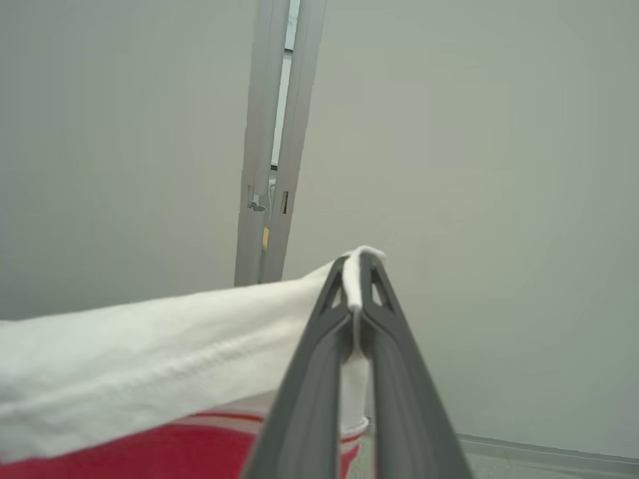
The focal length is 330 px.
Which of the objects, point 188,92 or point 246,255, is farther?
point 246,255

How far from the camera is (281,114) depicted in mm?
466

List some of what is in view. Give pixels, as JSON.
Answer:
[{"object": "white sleeve", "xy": [118, 359]}]

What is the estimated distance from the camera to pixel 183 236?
0.543 meters

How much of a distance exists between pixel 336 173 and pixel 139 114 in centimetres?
29.3

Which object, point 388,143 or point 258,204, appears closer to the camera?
point 388,143

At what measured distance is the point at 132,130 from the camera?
1.601 feet

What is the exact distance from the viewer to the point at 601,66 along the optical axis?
39.4 cm

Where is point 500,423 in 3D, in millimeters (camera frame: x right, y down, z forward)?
(365, 373, 630)

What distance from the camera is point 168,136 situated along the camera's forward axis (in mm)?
487

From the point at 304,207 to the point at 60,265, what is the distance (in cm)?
43.8

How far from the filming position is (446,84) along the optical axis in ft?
1.400

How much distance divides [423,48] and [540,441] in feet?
2.549

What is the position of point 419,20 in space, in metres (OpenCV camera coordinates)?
(0.128, -0.282, 0.406)

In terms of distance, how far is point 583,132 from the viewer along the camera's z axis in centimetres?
42.4

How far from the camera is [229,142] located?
48.3cm

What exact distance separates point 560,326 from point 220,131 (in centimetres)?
64.2
